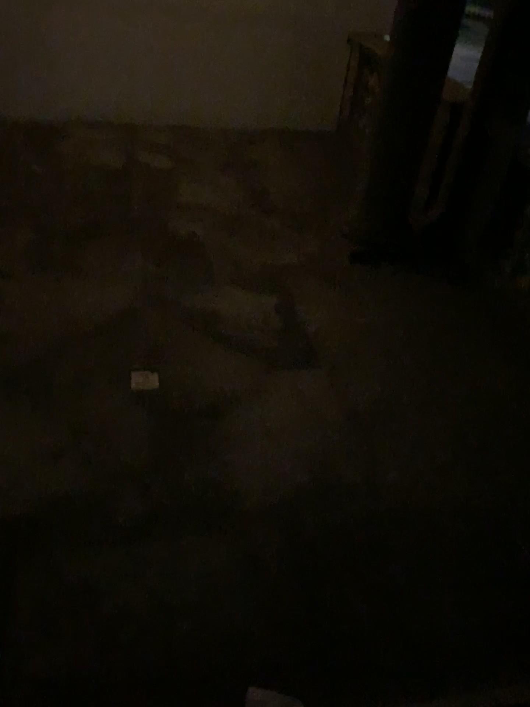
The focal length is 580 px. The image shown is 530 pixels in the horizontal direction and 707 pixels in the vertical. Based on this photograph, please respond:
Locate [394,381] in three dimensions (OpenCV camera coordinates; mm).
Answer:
(719, 193, 3205)

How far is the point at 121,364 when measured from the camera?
3.09 m

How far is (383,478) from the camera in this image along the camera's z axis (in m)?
2.65

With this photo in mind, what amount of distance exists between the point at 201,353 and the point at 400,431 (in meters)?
1.14

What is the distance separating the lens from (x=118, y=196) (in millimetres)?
4738

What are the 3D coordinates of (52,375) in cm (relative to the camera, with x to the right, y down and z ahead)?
(-107, 15, 295)

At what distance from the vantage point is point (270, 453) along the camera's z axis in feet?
8.84

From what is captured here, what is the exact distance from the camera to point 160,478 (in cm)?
251

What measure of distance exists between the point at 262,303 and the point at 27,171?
2.63 m

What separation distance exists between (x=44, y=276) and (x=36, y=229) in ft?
2.18

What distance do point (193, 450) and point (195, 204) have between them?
2688 mm

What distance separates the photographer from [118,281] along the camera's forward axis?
374 cm

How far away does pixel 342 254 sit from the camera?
436 centimetres

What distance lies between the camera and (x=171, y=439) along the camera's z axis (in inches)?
106

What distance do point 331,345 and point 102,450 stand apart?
1458mm

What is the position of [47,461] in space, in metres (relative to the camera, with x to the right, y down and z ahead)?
(-0.94, 0.50, 2.52)

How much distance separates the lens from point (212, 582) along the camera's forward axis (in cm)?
214
